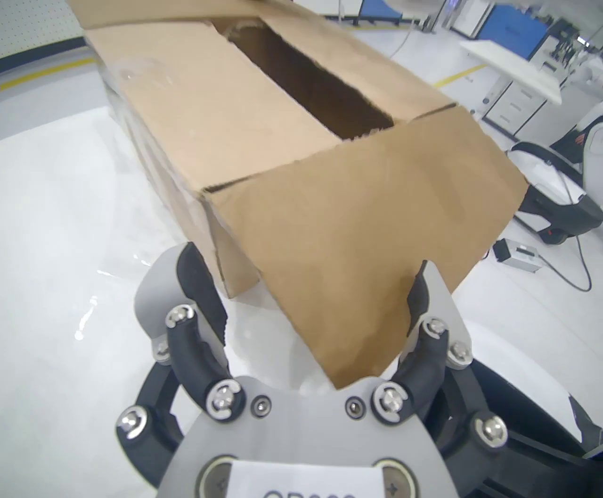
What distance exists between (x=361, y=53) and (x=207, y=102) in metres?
0.23

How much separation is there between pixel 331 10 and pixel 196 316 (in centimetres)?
412.8

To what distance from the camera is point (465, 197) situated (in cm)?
18.3

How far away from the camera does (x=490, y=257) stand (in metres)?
1.33

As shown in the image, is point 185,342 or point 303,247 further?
point 303,247

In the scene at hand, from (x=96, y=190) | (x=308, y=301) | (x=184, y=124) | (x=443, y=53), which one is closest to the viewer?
(x=308, y=301)

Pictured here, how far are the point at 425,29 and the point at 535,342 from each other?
18.301 feet

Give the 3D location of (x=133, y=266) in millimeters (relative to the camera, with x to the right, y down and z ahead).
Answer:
(-192, 19, 240)

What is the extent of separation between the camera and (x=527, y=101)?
198.4 centimetres

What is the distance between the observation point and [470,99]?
2.67m

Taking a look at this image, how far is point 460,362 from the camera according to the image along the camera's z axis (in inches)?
2.94

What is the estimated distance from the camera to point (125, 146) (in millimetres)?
317

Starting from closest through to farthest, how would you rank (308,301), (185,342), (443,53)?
(185,342)
(308,301)
(443,53)

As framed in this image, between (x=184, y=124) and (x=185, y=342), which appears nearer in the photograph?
(x=185, y=342)

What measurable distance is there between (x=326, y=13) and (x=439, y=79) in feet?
5.58

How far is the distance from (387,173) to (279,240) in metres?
0.10

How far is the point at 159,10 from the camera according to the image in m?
0.20

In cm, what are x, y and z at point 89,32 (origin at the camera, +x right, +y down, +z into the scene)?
(-19.1, -18.8, 16.8)

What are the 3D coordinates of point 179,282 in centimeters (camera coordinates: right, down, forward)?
(-4.6, 1.2, 8.0)

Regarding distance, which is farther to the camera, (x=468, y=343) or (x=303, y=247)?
(x=303, y=247)

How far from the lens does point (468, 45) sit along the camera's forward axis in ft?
3.76

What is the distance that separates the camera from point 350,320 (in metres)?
0.12

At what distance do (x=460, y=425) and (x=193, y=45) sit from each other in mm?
300
